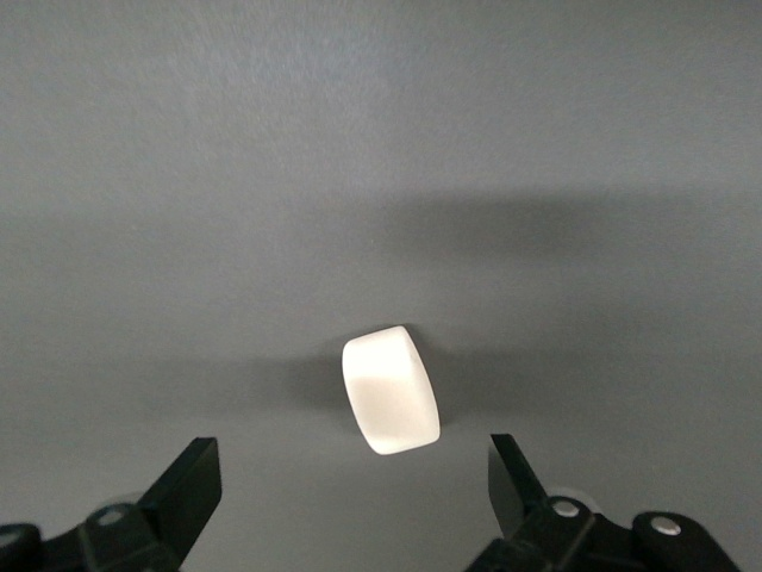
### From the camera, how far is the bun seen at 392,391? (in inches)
8.7 inches

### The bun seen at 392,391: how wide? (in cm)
4.2 centimeters

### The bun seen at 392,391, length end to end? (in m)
0.059 meters

